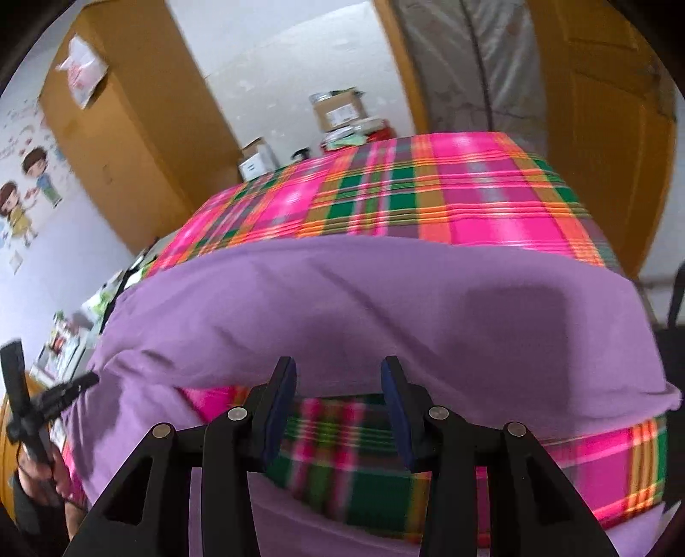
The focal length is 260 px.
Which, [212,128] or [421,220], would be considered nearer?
[421,220]

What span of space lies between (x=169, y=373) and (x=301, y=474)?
0.163 meters

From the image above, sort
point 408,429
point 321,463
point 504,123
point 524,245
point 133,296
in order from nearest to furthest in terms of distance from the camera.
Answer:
point 408,429 < point 321,463 < point 524,245 < point 133,296 < point 504,123

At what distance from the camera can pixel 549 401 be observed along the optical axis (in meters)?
0.111

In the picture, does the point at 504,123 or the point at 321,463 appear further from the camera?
the point at 504,123

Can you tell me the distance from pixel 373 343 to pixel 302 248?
0.441 ft

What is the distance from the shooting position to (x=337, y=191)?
35.6 cm

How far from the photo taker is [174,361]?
226 mm

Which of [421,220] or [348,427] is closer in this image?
[348,427]

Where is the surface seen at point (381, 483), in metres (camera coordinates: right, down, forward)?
(0.023, 0.107, 0.121)

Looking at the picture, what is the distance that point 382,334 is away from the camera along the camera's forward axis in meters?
0.178

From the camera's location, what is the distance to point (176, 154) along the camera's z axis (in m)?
0.890

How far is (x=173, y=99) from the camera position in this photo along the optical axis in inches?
31.33

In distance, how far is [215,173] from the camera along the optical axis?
1.134 meters

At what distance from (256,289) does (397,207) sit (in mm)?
177

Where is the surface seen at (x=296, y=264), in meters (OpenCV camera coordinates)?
(-0.044, -0.030, 0.257)

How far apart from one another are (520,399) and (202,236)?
0.523 meters

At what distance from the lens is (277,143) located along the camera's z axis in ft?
4.112

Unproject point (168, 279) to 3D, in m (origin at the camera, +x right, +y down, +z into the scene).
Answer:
(-0.277, -0.024, 0.359)

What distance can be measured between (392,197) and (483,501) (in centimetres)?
30.6

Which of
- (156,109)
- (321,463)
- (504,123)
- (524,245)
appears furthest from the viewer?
(504,123)

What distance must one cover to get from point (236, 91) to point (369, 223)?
1.382m

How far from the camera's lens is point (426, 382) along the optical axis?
0.484ft
